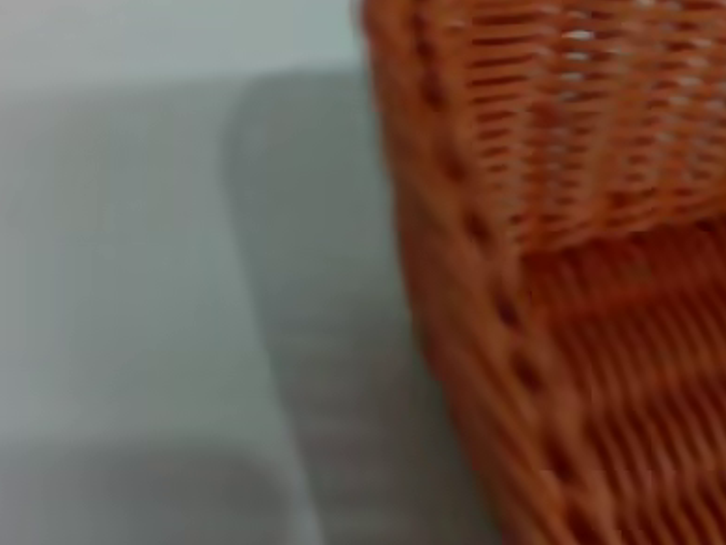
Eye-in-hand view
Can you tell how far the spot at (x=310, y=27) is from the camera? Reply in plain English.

30.5 centimeters, roughly.

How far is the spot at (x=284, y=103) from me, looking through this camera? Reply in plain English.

Roughly 29.0 centimeters from the viewpoint.

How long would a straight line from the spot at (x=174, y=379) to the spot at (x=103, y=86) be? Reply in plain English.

The distance is about 7.9 centimeters.

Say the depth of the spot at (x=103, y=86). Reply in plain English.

I'd say 27.8 centimeters.

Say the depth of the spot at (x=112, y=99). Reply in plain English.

Depth: 27.7 centimeters.

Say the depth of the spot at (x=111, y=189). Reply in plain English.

Looks like 26.4 centimeters.

